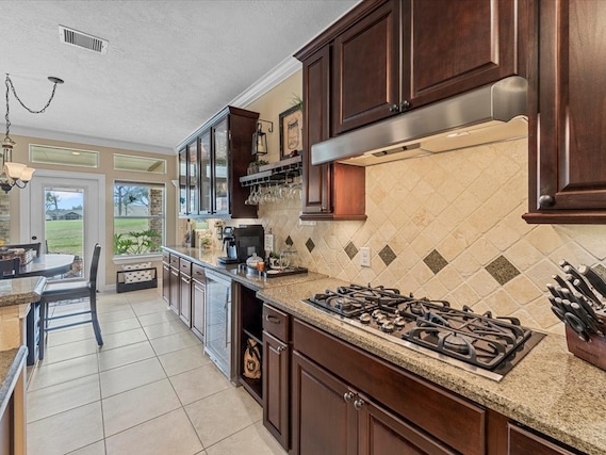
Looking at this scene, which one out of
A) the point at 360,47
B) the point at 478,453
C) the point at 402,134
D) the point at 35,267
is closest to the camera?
the point at 478,453

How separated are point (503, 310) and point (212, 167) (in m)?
3.15

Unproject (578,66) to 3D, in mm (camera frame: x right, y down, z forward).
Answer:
(863, -503, 902)

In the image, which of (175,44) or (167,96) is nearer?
(175,44)

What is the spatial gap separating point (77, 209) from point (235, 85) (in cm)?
407

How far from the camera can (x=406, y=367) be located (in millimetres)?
1023

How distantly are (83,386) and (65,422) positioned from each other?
47 centimetres

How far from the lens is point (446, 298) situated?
1549mm

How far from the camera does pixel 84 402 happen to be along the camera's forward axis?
7.32 ft

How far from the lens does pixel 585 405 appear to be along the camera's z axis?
75cm

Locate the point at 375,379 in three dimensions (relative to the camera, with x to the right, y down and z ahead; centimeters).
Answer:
(29, 61, 115)

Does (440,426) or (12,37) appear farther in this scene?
(12,37)

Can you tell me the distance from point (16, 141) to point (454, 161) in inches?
247

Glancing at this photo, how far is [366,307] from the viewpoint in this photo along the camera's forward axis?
1.49 metres

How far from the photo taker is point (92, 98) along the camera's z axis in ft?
11.6

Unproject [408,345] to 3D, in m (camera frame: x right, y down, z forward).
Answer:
(0.40, 0.44, 1.08)

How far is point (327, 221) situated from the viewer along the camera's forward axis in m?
2.15

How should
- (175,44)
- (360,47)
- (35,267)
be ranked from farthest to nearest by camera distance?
(35,267) > (175,44) > (360,47)

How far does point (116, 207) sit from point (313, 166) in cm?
509

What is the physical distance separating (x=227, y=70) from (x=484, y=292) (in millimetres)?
2921

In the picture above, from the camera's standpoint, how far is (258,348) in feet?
7.80

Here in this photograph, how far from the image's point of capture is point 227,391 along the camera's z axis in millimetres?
2370

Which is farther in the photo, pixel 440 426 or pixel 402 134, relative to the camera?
pixel 402 134
